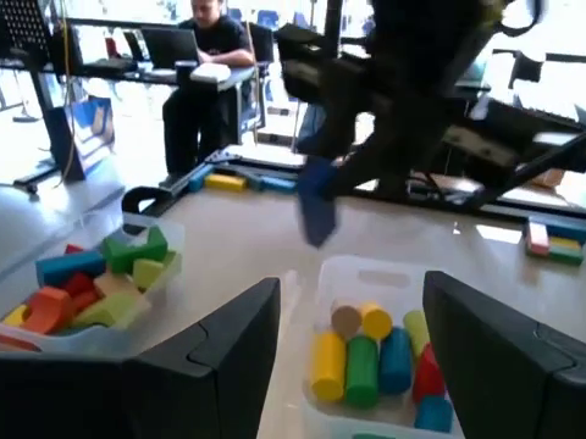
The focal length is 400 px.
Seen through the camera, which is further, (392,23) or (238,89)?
(238,89)

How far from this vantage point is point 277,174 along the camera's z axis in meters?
0.793

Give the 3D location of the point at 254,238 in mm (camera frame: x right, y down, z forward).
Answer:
(-58, 29, 604)

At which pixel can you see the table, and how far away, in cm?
[242, 76], 229.6 cm

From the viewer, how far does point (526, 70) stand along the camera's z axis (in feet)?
6.019

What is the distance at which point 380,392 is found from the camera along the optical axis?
364 mm

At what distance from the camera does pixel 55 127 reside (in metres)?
2.687

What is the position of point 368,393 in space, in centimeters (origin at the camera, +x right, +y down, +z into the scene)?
(6.5, 15.2, 34.0)

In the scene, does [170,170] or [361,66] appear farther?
[170,170]

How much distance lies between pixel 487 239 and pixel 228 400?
0.654m

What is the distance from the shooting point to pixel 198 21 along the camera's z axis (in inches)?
97.30

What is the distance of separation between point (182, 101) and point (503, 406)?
8.608 feet

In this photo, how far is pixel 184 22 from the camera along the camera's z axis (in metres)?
2.470

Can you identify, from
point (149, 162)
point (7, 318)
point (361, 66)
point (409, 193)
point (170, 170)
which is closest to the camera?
point (361, 66)

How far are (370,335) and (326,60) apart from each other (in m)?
0.256

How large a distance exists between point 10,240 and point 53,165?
0.929 meters

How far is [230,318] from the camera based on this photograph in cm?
7.5

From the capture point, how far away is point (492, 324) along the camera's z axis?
0.236ft
